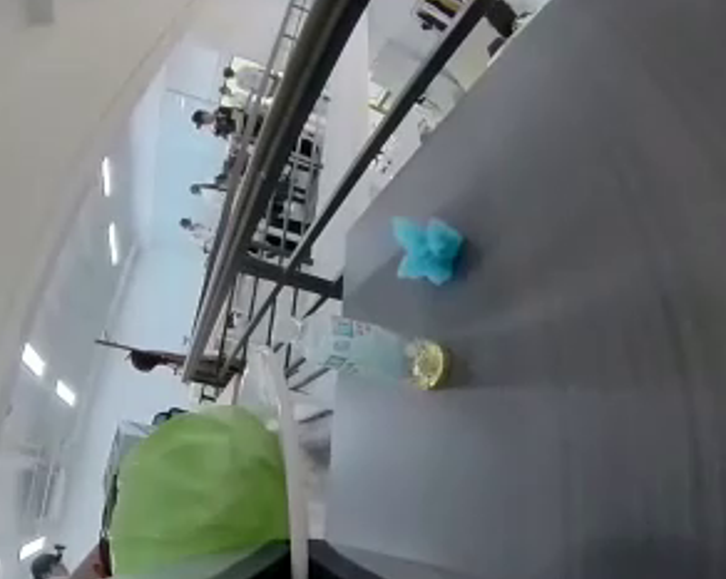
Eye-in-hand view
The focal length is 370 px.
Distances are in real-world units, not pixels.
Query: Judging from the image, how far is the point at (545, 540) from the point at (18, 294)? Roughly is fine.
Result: 325cm
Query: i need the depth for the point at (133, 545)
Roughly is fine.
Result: 8cm or so.
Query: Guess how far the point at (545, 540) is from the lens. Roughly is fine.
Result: Its depth is about 26cm.
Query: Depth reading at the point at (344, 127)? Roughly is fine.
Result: I'd estimate 375cm.
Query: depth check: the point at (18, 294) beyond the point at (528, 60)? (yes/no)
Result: Yes.
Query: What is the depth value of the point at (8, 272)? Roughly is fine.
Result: About 204cm.
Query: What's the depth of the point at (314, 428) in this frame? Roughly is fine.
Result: It's 241cm away.
